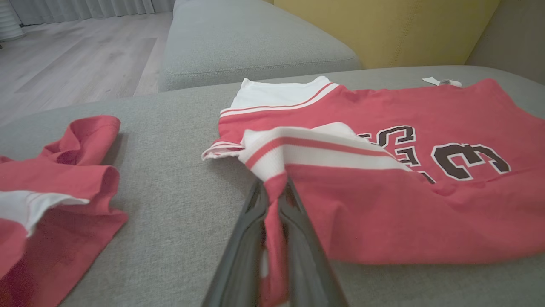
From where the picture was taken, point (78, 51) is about 162.1 centimeters away.
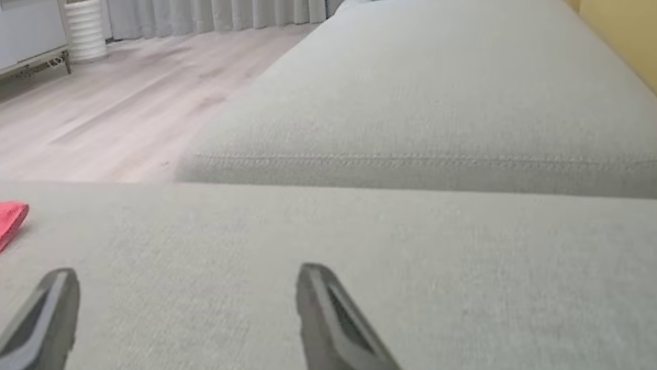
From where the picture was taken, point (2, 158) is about 172.1 centimeters away.
